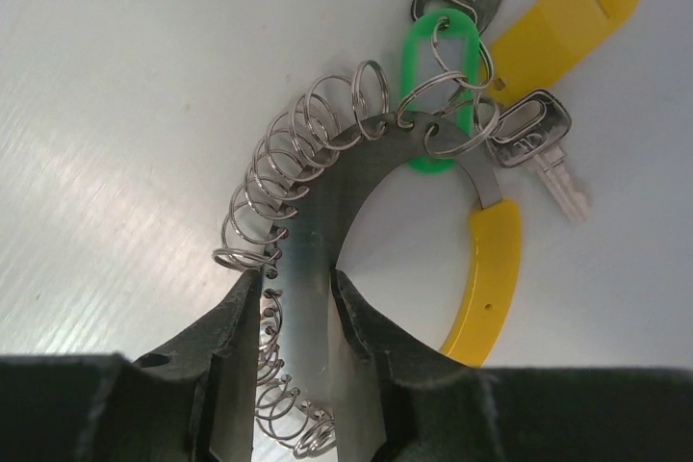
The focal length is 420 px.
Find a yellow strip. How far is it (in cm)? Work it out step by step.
Location: (496, 220)
Edge pixels: (468, 278), (514, 288)
Apparent size = √((514 - 468)² + (288 - 278)²) = 47 px
Actual size ≈ 1.7 cm
Depth = focal length · actual size / apparent size = 420 · 1.7 / 47 = 15.2 cm
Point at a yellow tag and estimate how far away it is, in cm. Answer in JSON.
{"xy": [561, 29], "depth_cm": 11.9}
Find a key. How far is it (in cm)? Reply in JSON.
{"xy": [525, 146], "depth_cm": 13.0}
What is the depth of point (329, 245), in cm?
14.2
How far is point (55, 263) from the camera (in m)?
0.150
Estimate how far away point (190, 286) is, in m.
0.154
